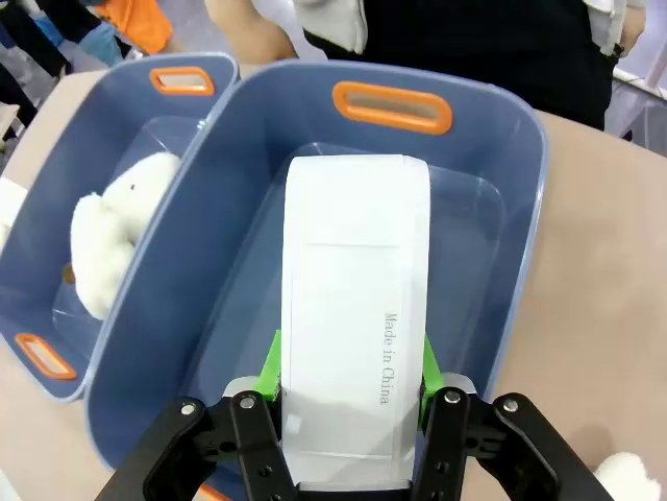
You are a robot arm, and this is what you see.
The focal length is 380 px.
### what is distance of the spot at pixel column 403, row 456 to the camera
I'd estimate 12 centimeters.

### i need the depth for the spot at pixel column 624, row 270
Depth: 22 centimeters.

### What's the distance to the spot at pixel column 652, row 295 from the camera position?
Depth: 21 centimeters.

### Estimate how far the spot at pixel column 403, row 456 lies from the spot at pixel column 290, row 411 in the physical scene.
4 centimeters

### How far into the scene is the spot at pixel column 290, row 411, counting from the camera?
It's roughly 12 centimeters from the lens.

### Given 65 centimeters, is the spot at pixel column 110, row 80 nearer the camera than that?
yes

